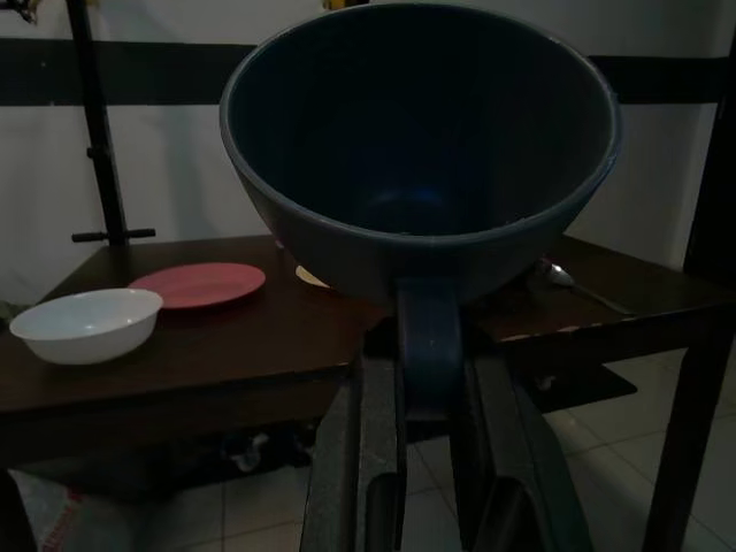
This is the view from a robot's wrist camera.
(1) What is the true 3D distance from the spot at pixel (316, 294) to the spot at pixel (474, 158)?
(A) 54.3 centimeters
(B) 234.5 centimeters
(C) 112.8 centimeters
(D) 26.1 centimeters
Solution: A
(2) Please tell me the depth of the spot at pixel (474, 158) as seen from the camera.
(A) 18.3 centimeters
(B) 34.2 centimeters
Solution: A
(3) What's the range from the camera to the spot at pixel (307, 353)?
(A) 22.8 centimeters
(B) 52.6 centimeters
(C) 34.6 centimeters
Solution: B
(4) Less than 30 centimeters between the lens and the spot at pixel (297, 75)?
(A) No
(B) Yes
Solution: B
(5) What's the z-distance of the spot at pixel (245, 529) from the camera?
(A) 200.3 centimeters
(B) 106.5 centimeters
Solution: B
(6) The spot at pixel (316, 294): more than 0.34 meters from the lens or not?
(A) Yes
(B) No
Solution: A
